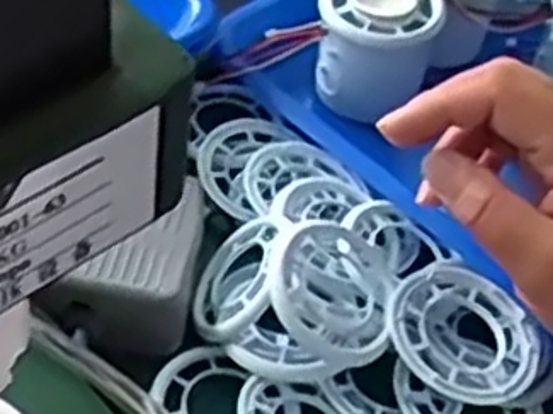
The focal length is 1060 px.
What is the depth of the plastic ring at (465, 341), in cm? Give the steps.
Edges: (394, 289), (533, 382)
Actual size: about 6.2 cm
Size in the image = sqrt((533 - 394)^2 + (382 - 289)^2) = 167 px
Depth = focal length * actual size / size in the image = 1060 * 6.2 / 167 = 39.4 cm
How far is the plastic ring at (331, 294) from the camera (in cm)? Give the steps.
Edges: (338, 224), (338, 368)
Actual size: about 5.4 cm
Size in the image = 368 - 224 = 144 px
Depth = focal length * actual size / size in the image = 1060 * 5.4 / 144 = 39.8 cm
